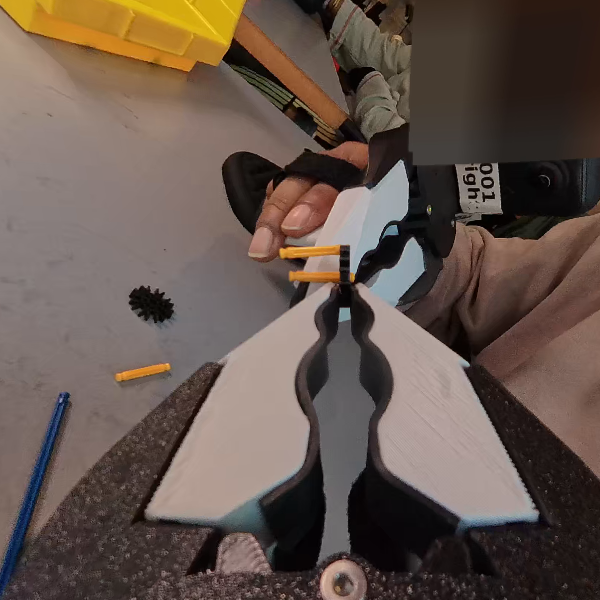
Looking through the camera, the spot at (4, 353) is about 172 mm away.
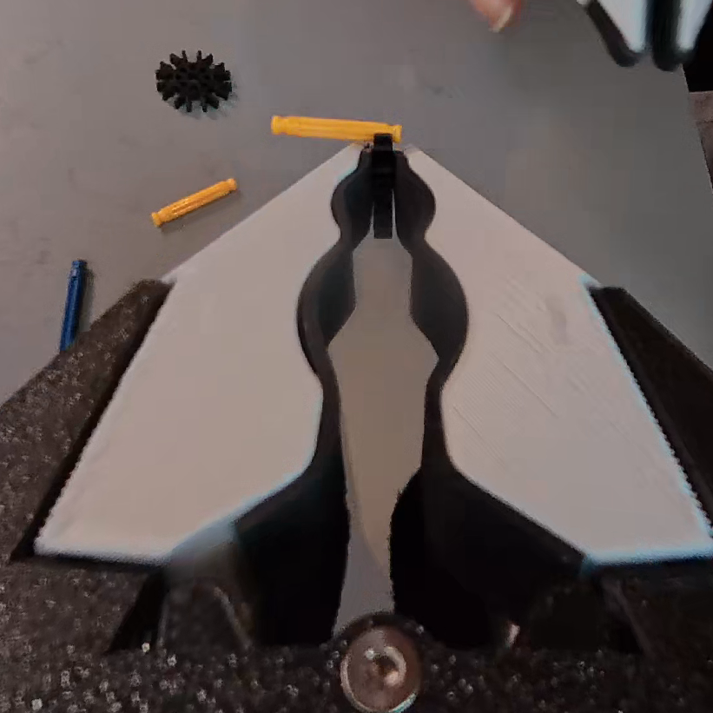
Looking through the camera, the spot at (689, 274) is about 227 mm away.
